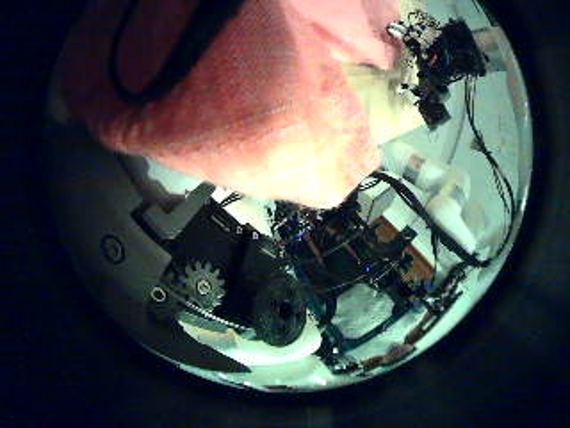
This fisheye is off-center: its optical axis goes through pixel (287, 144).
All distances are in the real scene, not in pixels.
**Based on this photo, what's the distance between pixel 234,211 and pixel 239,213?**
1 cm

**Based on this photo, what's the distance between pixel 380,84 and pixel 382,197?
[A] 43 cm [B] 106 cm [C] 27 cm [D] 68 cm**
[B] 106 cm

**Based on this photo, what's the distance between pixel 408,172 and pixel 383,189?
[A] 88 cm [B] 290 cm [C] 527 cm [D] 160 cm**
[A] 88 cm

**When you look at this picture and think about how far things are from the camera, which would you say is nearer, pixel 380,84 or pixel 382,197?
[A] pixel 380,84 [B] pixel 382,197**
[A] pixel 380,84

